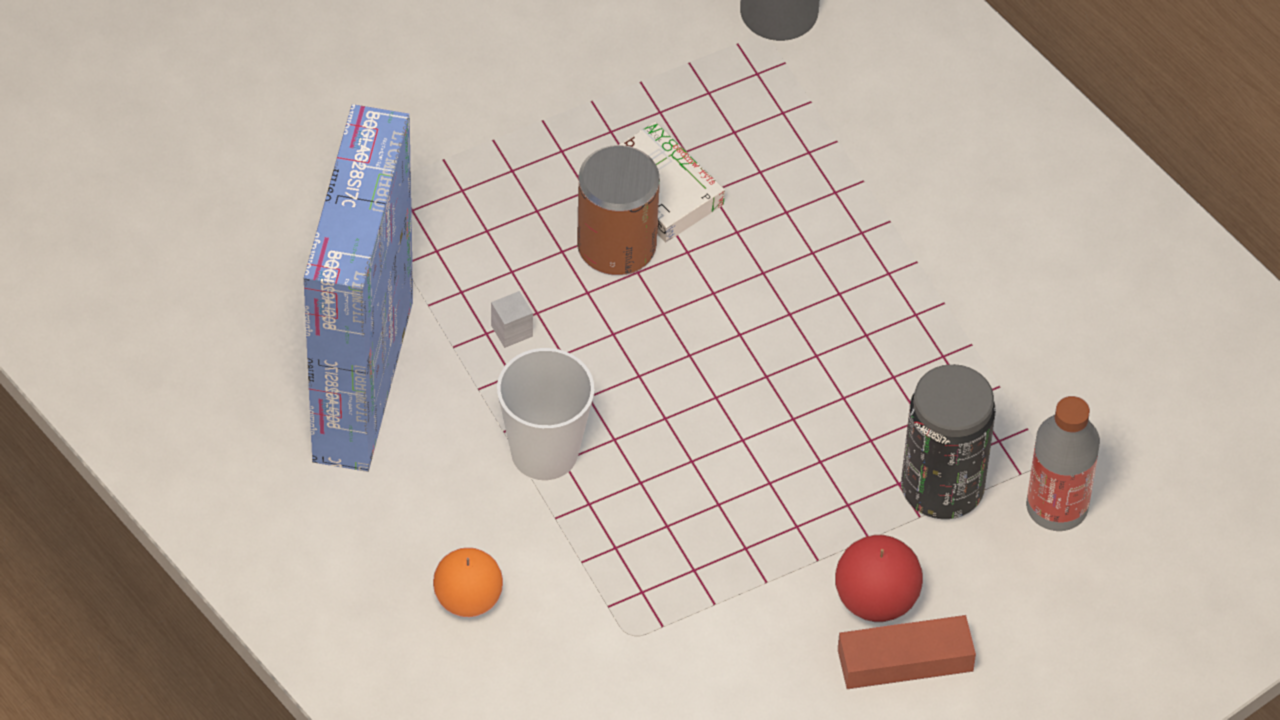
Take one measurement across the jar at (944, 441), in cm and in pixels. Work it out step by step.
Real size: about 7.5 cm
Edge pixels: (906, 436), (990, 447)
Size in pixels = sqrt((990 - 906)^2 + (447 - 436)^2) = 85 px
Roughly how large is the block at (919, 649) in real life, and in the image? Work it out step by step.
Real size: about 11.8 cm
Edge pixels: (840, 661), (972, 642)
Size in pixels = sqrt((972 - 840)^2 + (661 - 642)^2) = 133 px
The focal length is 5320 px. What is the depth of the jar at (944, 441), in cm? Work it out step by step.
Depth = focal length * real size / size in pixels = 5320 * 7.5 / 85 = 469.4 cm
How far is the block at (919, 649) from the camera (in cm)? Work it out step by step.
Depth = focal length * real size / size in pixels = 5320 * 11.8 / 133 = 472.0 cm
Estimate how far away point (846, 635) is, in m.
4.66
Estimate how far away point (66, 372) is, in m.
4.83
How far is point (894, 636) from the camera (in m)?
4.66
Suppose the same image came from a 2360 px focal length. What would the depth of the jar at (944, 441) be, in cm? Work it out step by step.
Depth = focal length * real size / size in pixels = 2360 * 7.5 / 85 = 208.2 cm
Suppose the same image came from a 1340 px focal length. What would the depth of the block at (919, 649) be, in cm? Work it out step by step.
Depth = focal length * real size / size in pixels = 1340 * 11.8 / 133 = 118.9 cm
